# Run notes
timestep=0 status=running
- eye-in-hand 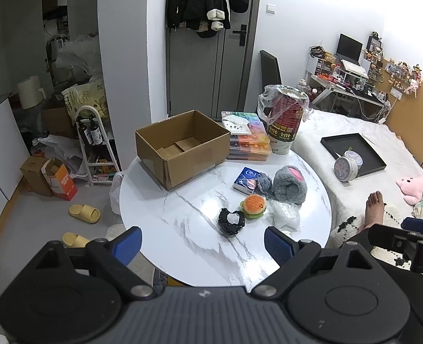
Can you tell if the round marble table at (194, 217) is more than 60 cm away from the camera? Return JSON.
{"result": false}
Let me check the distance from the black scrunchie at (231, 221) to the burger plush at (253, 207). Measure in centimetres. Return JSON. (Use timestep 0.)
{"result_cm": 6}
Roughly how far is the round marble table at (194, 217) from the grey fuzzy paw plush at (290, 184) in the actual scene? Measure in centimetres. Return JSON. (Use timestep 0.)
{"result_cm": 24}
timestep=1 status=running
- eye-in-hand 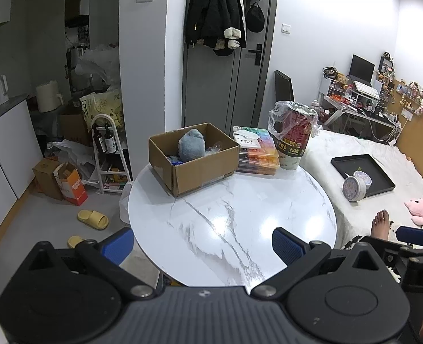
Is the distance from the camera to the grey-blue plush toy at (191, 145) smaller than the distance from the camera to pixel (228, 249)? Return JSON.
{"result": false}
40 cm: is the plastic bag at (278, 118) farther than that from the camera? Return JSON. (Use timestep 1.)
{"result": true}
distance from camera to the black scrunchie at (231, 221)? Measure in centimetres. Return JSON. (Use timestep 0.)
{"result_cm": 44}
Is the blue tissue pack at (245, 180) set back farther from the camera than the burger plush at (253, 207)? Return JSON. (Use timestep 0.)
{"result": true}
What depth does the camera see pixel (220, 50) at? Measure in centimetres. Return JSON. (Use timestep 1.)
{"result_cm": 163}
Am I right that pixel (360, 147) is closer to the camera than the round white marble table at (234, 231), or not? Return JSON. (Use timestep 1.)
{"result": false}
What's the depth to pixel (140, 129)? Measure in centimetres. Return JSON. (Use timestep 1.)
{"result_cm": 118}
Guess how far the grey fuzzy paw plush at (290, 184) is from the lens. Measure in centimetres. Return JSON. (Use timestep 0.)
{"result_cm": 49}
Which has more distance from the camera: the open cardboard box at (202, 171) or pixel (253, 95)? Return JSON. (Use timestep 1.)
{"result": "pixel (253, 95)"}
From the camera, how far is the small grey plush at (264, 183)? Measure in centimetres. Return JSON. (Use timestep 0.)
{"result_cm": 52}
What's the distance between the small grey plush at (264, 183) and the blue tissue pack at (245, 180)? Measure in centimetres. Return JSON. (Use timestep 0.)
{"result_cm": 5}
